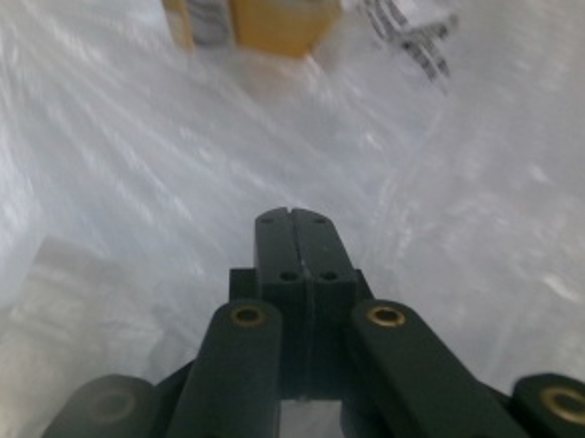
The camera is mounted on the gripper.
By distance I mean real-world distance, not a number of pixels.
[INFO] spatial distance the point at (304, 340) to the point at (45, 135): 13.7 cm
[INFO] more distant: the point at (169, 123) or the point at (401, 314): the point at (169, 123)
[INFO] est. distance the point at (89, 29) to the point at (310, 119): 10.0 cm
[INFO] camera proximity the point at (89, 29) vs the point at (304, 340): the point at (304, 340)
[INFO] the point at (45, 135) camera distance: 16.0 cm
